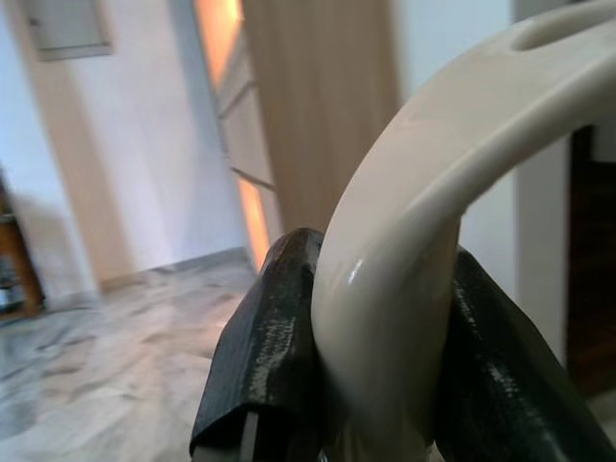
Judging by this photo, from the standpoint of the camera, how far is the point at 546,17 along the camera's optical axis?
63 millimetres

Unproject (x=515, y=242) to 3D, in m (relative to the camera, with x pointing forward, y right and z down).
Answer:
(0.885, 0.475, 0.036)

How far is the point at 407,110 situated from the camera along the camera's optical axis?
0.07m

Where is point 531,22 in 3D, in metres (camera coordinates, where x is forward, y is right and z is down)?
(0.064, 0.037, -0.034)

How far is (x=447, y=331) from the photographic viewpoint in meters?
0.06

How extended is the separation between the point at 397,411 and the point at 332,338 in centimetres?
1.6

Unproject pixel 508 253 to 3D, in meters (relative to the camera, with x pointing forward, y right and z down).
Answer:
(0.904, 0.469, 0.064)

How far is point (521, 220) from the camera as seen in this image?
0.88 metres

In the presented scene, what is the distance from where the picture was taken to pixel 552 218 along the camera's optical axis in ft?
2.93

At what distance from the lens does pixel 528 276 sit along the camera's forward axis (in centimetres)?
91.1

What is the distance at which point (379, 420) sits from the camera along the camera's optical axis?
0.197 ft

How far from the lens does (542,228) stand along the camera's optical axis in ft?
2.93

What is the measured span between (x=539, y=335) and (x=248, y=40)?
1065 mm

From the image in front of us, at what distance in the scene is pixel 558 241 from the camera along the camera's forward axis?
0.91 metres
